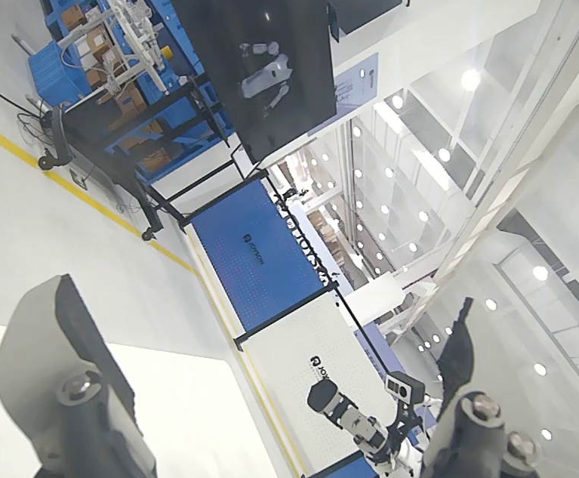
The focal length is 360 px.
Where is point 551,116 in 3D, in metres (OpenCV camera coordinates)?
(2.919, -1.365, 4.142)

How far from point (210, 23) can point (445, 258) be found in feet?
17.51

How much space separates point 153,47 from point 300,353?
8.905 feet

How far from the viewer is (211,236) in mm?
4028

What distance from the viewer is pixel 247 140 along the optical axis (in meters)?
2.88

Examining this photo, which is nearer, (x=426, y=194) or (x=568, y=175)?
(x=568, y=175)

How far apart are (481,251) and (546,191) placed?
1.46 meters

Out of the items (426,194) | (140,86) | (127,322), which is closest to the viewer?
(127,322)

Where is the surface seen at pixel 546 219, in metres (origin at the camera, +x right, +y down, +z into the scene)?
(3.601, -0.282, 5.076)

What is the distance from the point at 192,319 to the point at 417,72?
3423 millimetres

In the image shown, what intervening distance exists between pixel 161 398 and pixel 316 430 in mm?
2915

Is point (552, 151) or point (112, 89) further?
point (552, 151)

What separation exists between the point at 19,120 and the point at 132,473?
256.2 centimetres

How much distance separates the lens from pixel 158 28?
313.5 centimetres

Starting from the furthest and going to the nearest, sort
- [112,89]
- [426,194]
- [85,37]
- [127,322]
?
[426,194] → [85,37] → [112,89] → [127,322]

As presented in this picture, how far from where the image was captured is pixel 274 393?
3.26m

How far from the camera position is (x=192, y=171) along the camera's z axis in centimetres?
356.1

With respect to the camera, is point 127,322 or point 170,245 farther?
point 170,245

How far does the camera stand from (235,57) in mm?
2246

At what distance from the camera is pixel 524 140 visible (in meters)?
4.45

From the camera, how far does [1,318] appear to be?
3.707 ft

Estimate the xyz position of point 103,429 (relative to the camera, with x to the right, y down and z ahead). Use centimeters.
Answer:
(-3.8, 3.9, 6.8)

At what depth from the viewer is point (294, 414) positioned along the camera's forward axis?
124.03 inches
